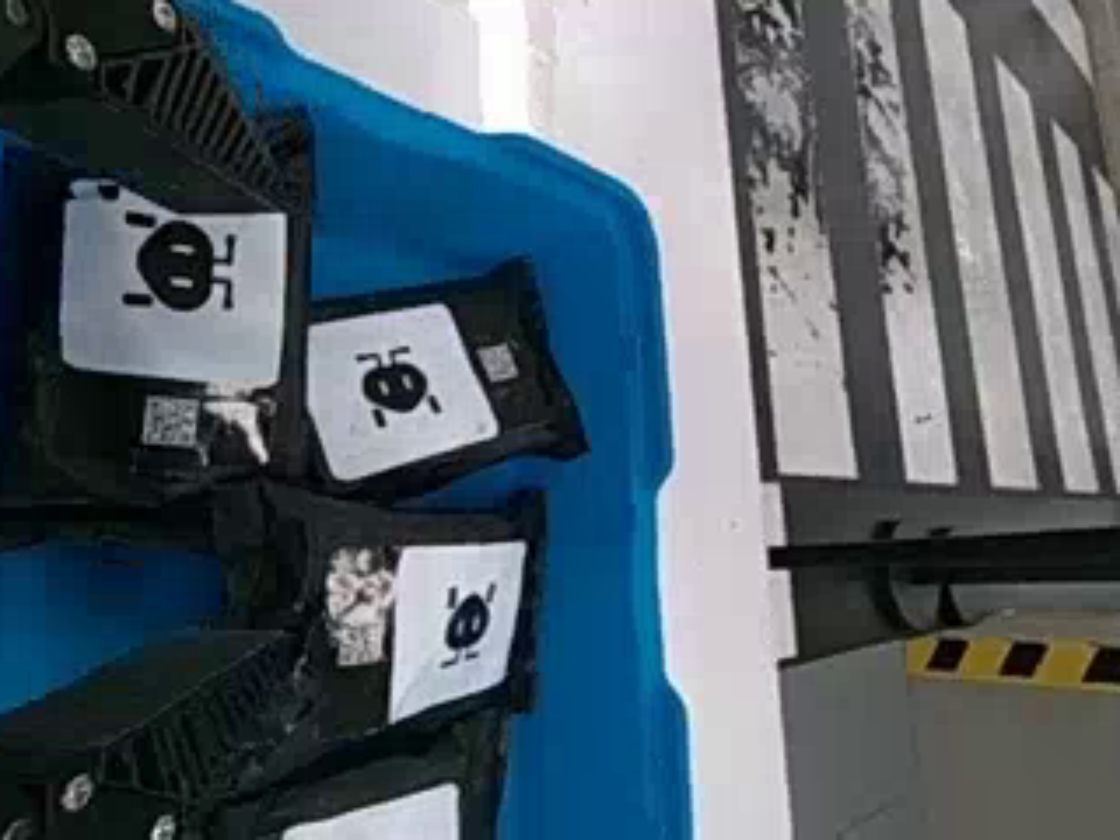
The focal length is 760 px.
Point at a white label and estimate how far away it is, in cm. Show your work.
Location: (397, 400)
Endpoints: (372, 315), (416, 459)
Size in pixels = √((416 - 372)² + (459 - 315)²) = 151 px
True size ≈ 5.4 cm
Depth = focal length · true size / size in pixels = 760 · 5.4 / 151 = 27.2 cm
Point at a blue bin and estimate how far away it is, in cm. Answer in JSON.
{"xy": [449, 201], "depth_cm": 28.8}
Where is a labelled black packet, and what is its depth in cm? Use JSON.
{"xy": [411, 785], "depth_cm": 24.8}
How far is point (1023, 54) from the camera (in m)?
4.267
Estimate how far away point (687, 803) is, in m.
0.276
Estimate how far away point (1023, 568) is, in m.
2.170
